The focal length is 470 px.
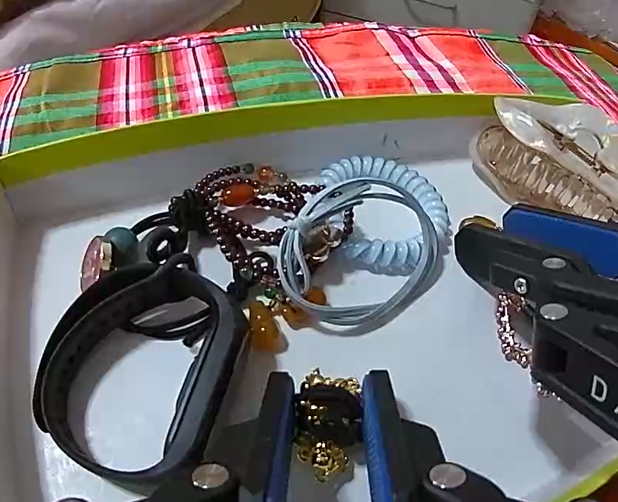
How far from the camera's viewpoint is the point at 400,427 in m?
0.095

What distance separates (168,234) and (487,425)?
0.388 ft

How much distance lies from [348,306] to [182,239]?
0.190ft

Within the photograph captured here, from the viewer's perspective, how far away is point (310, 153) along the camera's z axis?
18.1 cm

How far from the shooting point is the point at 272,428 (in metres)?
0.094

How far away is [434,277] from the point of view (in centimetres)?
16.3

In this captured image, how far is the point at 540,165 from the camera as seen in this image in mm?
172

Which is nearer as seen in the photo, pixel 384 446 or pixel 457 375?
pixel 384 446

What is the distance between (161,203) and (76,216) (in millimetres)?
33

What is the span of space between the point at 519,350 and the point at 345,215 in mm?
76

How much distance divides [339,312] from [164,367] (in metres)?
0.055

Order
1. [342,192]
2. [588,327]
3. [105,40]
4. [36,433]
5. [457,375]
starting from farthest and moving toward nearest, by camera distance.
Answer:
[105,40], [342,192], [457,375], [36,433], [588,327]

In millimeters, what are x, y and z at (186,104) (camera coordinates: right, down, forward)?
(-57, -68, 206)

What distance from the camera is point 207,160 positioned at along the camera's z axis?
6.61 inches

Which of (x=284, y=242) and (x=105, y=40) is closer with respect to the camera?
(x=284, y=242)

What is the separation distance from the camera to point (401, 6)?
765 mm

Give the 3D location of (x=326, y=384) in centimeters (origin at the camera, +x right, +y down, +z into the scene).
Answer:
(0.5, 3.6, 12.1)

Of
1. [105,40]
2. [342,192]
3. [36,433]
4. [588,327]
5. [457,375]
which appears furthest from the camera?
[105,40]

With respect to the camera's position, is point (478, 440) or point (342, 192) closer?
point (478, 440)

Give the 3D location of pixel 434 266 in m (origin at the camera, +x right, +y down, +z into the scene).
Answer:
(0.046, 0.006, 0.166)

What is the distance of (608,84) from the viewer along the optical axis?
1.008 feet

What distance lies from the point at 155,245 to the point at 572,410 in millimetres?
149

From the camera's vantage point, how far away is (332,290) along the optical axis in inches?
6.06
